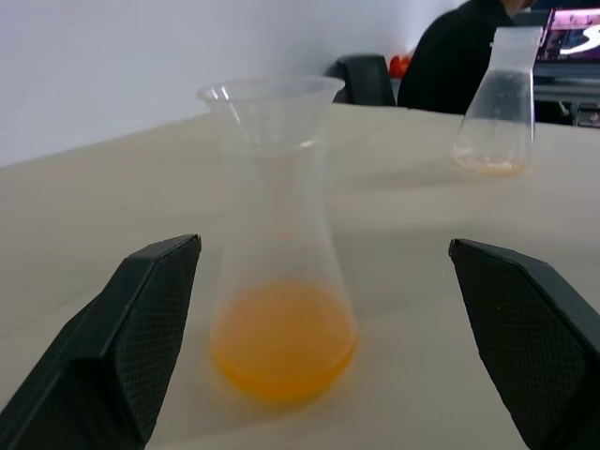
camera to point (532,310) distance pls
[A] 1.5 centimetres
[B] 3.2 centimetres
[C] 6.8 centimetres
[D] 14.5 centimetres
[C]
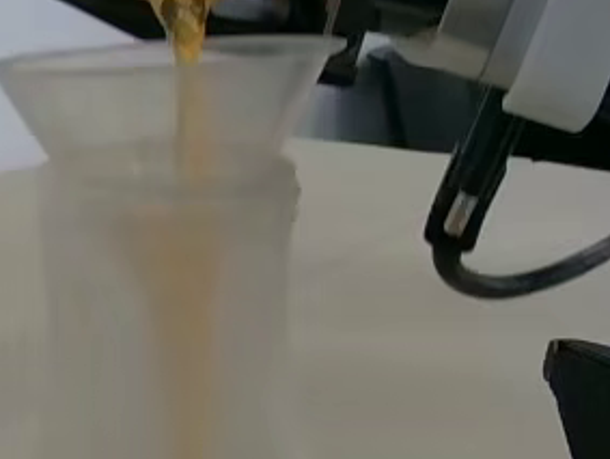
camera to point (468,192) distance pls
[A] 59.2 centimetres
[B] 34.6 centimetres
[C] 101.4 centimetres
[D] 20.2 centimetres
[D]
